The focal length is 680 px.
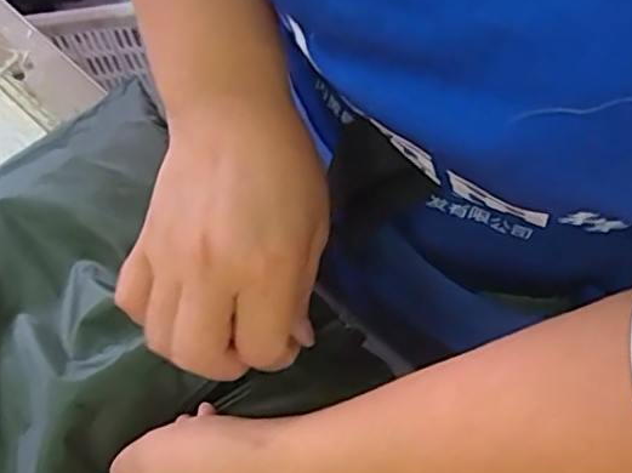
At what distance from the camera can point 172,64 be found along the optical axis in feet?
0.990

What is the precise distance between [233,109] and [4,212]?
0.555 ft

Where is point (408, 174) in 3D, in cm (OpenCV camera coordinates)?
(4.1, -2.7, 31.4)

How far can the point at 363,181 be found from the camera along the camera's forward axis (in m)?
0.336

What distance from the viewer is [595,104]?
0.530 feet

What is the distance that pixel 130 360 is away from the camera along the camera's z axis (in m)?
0.340

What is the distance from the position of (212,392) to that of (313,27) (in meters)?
0.192

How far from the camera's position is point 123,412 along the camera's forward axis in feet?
1.094

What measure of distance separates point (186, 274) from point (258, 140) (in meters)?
0.062

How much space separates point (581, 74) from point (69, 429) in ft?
0.913

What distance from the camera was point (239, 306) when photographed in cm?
27.9

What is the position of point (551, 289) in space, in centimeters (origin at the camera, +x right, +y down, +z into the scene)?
(13.2, 3.1, 38.3)

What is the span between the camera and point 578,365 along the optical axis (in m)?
0.225

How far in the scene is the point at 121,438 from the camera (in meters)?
0.334

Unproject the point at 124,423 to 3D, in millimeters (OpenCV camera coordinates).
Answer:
(-97, 95, 334)

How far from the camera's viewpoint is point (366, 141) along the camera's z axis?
1.070ft
